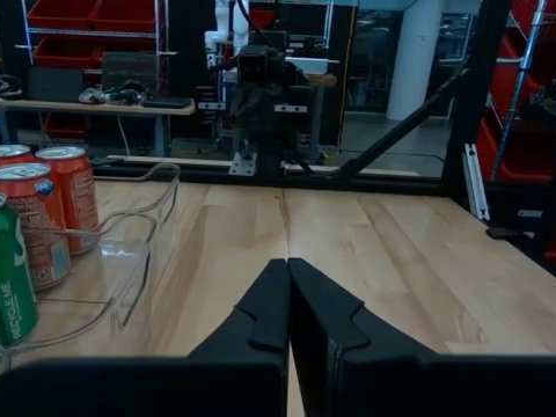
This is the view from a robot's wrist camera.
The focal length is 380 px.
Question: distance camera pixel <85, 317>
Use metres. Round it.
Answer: Roughly 0.34 m

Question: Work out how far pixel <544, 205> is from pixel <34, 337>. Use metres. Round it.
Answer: Roughly 0.90 m

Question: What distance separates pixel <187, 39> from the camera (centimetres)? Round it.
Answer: Roughly 360 cm

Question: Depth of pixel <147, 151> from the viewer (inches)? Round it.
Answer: Roughly 115 in

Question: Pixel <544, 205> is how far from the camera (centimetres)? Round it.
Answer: Roughly 79 cm

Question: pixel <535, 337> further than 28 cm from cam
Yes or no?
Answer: Yes

